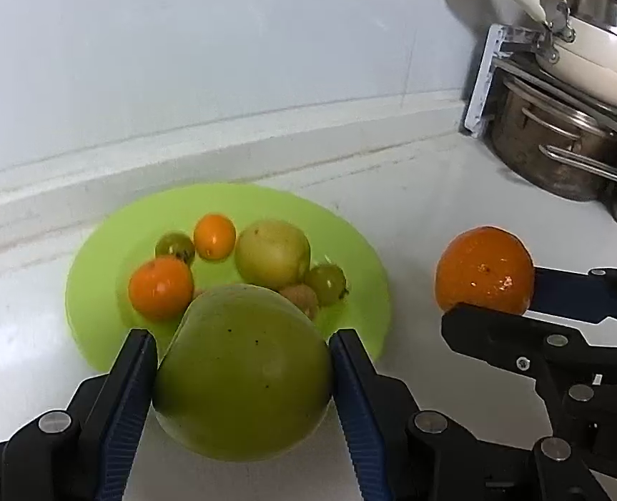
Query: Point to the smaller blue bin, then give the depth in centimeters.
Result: I'd need a view that shows the smaller blue bin, and this one doesn't.
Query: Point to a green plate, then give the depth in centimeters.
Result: 104,264, 29 centimetres
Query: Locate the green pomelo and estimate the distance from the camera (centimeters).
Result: 245,371, 10 centimetres
